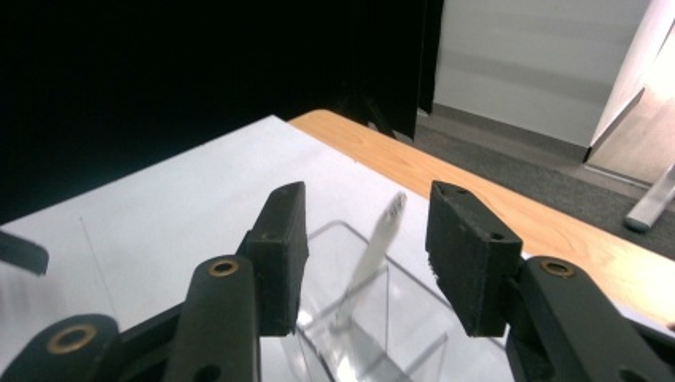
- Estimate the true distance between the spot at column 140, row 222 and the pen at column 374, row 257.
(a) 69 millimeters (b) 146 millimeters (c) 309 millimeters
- (c)
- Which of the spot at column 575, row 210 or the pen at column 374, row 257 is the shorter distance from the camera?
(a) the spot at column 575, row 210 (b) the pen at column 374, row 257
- (b)
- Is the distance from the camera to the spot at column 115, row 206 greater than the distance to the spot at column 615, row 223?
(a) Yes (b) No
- (b)
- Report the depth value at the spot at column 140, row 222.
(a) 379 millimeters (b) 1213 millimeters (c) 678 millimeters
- (a)
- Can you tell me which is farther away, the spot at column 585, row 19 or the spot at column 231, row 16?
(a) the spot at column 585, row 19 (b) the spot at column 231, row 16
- (a)
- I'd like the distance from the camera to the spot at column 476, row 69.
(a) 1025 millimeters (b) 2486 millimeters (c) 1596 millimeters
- (c)
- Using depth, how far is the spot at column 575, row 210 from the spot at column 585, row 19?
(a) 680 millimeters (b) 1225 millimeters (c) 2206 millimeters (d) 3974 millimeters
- (a)
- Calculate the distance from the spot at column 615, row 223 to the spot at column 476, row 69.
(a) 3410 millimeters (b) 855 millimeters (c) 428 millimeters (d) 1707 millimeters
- (b)
